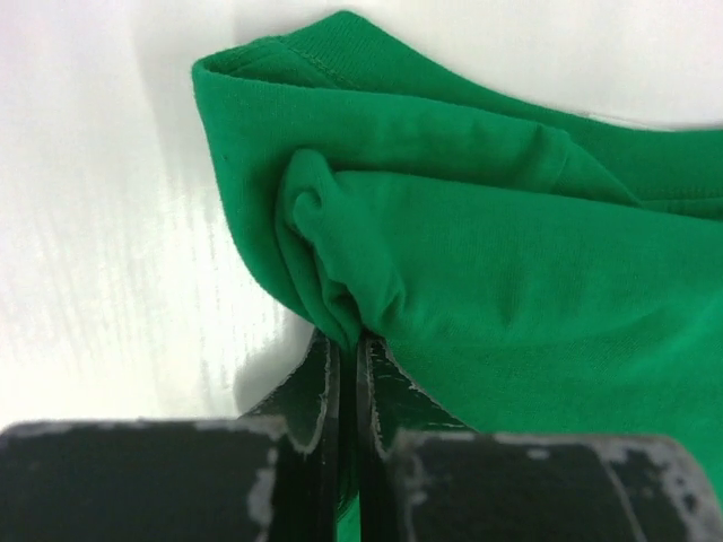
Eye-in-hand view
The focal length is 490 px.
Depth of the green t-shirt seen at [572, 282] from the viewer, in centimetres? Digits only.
13.4
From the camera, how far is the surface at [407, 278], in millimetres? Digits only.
130
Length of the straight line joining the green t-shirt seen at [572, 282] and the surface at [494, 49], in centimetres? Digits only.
6.7
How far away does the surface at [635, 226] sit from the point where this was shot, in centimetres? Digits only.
13.6
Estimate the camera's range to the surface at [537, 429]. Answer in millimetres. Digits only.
156
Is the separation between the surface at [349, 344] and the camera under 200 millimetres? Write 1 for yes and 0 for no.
1
